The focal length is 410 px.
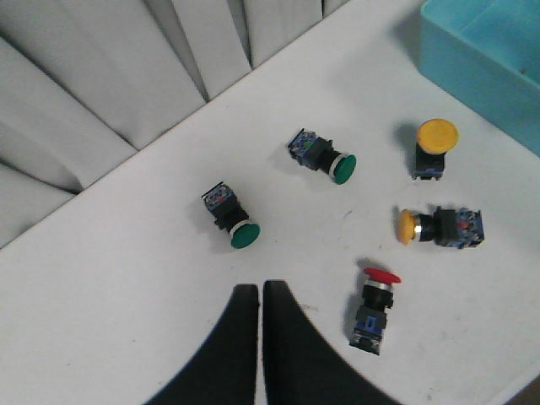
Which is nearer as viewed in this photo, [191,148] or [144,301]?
[144,301]

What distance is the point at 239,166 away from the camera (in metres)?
0.550

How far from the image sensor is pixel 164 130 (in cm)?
58.4

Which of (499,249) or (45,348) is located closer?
(499,249)

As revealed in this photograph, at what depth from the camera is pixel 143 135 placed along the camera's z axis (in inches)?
22.29

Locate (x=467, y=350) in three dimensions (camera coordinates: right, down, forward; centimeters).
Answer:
(19.4, 16.5, 41.2)

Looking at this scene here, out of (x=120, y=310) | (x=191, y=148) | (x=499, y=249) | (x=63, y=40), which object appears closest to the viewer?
(x=63, y=40)

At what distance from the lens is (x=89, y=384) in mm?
487

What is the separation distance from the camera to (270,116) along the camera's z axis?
0.570 metres

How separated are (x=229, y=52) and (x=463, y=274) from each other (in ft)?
1.229

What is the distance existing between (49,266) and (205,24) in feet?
1.222

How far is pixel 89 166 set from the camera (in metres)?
0.532

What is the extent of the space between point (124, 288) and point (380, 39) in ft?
1.560

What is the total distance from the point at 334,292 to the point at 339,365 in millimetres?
408

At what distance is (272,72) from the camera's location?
595 millimetres

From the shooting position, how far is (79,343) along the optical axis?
506 mm

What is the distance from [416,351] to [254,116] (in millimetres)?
348

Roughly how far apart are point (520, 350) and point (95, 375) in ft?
1.508

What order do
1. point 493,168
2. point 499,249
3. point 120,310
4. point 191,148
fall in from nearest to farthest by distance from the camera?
1. point 499,249
2. point 493,168
3. point 120,310
4. point 191,148

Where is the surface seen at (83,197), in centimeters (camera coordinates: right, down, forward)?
(-26.0, 1.8, 58.1)

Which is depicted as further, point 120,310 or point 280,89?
point 280,89

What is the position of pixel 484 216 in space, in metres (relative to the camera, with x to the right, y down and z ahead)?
(0.235, 0.036, 0.457)

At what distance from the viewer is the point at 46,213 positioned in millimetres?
554
